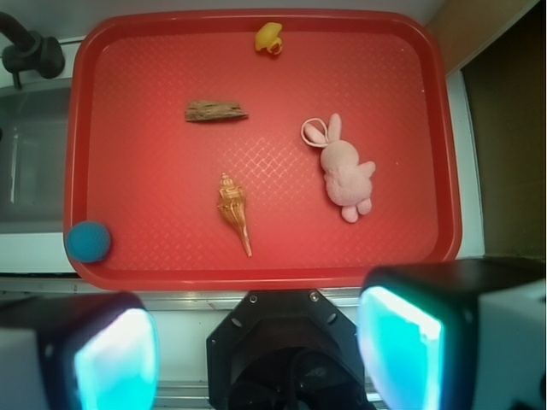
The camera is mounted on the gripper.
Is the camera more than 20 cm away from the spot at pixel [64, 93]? Yes.
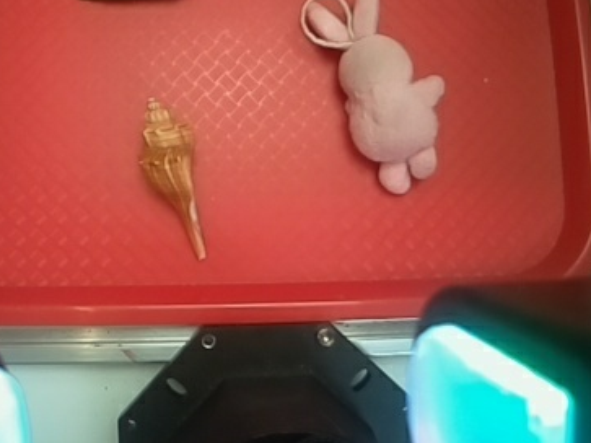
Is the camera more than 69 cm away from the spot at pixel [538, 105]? No.
